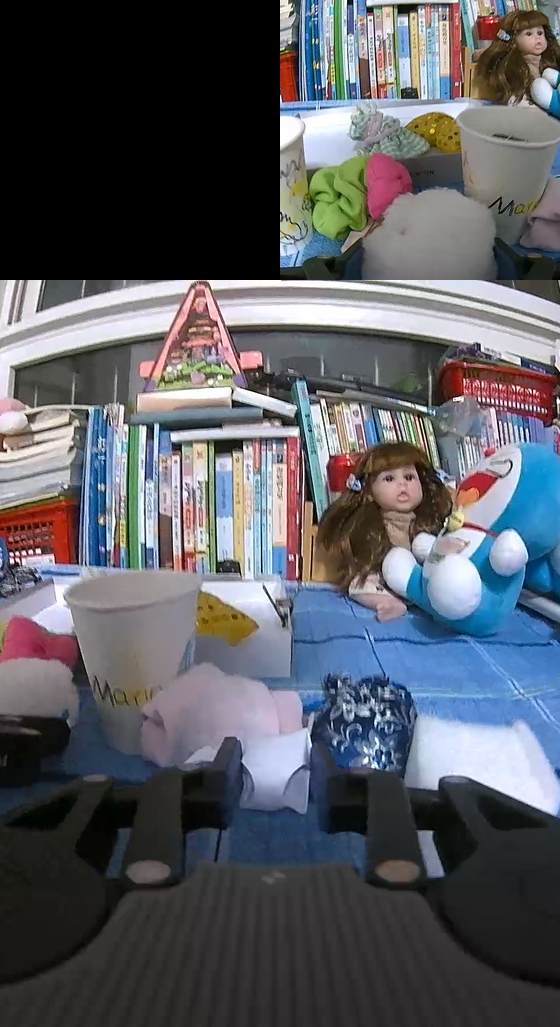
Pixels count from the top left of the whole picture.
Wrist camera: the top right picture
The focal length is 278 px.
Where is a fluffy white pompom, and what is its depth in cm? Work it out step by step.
Location: (429, 243)
Edges: (363, 253), (493, 253)
Span in the image = 493 - 363 = 130 px
Physical span: about 6.4 cm
Depth = focal length * physical span / span in the image = 278 * 6.4 / 130 = 13.7 cm
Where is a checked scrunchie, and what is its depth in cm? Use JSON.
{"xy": [385, 132], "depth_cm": 29.8}
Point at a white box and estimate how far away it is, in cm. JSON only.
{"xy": [329, 136], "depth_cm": 39.7}
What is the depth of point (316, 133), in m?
0.405
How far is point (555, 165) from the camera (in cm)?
31.6
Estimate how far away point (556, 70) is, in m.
0.498
